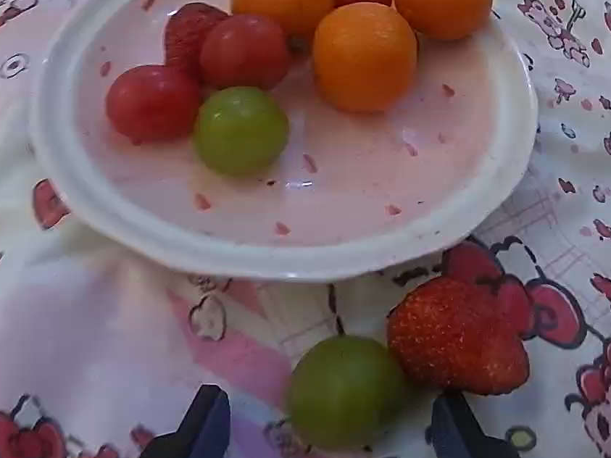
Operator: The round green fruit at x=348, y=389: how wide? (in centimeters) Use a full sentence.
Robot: Measured across, the round green fruit at x=348, y=389 comes to 3.2 centimeters.
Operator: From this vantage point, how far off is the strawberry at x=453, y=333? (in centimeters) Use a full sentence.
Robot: From the lens, the strawberry at x=453, y=333 is about 11.3 centimeters away.
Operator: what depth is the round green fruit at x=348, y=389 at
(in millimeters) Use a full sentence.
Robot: The estimated depth of the round green fruit at x=348, y=389 from the camera is 110 millimeters.
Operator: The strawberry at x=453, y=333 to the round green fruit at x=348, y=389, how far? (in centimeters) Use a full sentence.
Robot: The straight-line distance between the strawberry at x=453, y=333 and the round green fruit at x=348, y=389 is 3.1 centimeters.
